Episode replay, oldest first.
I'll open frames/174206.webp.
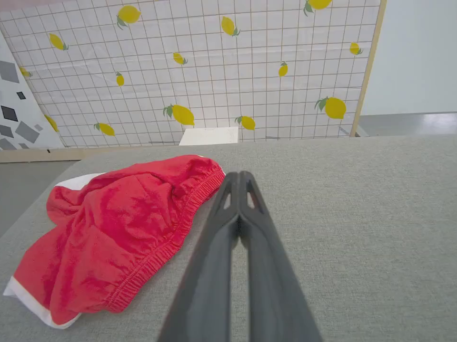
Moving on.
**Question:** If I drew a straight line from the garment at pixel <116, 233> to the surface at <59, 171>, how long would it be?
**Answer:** 107.5 cm

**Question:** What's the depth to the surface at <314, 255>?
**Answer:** Approximately 23.5 cm.

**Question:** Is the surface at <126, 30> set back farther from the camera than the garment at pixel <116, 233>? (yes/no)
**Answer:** yes

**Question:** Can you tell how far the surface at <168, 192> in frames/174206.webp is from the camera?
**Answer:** Around 25.5 cm.

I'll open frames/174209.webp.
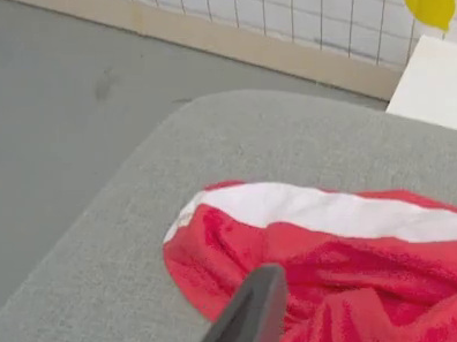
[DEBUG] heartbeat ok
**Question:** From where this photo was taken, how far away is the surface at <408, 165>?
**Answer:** Close to 37.1 cm.

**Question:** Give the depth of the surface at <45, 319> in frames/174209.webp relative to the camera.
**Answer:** 32.4 cm, roughly.

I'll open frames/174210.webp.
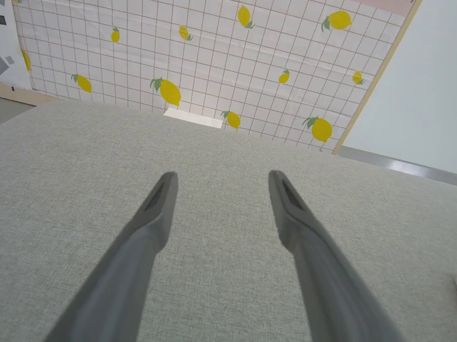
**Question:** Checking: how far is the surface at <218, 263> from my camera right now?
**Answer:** It's 20.3 cm away.

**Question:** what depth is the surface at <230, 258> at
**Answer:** I'd estimate 20.9 cm.

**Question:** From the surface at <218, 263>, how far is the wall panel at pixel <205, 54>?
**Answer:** I'd say 75.2 cm.

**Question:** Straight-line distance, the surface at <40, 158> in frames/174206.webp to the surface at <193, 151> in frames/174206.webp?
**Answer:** 108.8 cm

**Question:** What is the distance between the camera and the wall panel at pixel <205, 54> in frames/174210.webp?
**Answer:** It's about 78.2 cm away.

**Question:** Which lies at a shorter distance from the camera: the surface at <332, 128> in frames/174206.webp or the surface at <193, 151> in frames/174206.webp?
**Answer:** That would be the surface at <193, 151> in frames/174206.webp.

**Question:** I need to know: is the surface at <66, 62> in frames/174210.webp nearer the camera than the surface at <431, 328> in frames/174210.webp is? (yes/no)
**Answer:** no

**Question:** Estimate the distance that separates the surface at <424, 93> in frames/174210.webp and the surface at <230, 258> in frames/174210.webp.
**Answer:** Looks like 117.4 cm.

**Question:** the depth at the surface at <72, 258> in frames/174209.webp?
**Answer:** It's 35.7 cm away.

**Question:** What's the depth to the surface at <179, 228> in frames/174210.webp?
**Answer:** Estimated at 22.1 cm.

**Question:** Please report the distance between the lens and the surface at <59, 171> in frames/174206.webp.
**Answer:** The depth is 105.9 cm.

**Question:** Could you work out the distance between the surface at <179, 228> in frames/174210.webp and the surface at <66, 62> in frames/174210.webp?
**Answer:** I'd say 94.3 cm.

